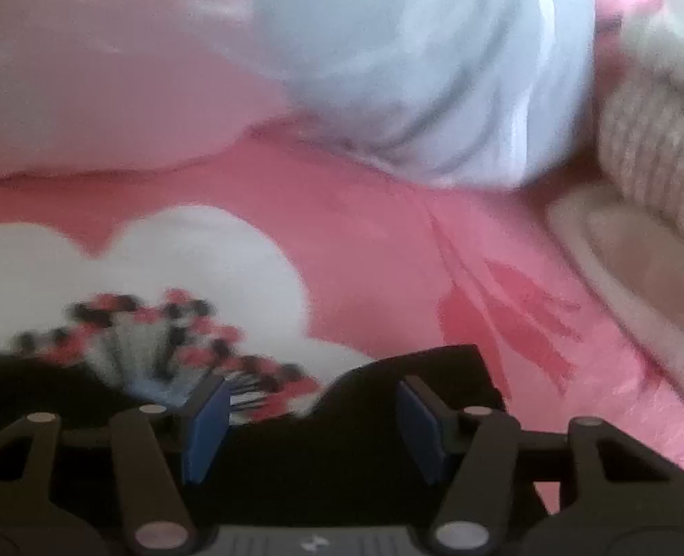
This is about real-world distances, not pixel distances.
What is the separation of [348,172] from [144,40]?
7.27 inches

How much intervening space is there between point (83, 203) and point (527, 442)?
233mm

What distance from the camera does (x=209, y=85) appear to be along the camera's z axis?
0.21m

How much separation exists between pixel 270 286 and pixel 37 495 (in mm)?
188

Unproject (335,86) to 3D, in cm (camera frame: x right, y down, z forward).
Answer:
(-0.3, -9.2, 23.4)

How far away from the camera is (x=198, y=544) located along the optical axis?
0.06 metres

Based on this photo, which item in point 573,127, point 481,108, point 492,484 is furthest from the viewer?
point 573,127

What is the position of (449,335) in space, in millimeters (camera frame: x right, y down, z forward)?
(58, 31, 267)

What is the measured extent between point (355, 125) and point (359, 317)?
0.11 m

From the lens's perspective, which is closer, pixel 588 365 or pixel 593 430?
pixel 593 430

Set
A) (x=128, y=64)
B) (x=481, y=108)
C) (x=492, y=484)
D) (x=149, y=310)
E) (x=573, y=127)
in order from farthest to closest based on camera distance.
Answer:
(x=573, y=127) → (x=481, y=108) → (x=149, y=310) → (x=128, y=64) → (x=492, y=484)

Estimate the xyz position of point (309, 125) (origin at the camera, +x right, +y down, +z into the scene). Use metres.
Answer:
(-0.018, -0.087, 0.282)

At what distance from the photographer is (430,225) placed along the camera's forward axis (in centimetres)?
33.0

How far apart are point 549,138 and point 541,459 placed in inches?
11.88

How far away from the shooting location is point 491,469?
0.261 feet

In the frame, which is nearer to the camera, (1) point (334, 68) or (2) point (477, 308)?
(1) point (334, 68)

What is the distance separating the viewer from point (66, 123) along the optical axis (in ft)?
0.65

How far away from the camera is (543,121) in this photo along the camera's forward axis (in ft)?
1.05

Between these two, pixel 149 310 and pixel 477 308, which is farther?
pixel 477 308

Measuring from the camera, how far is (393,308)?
267mm

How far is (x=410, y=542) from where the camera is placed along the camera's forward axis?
2.42 inches

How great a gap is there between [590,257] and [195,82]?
1.013 feet

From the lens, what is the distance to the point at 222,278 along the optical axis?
0.787 ft
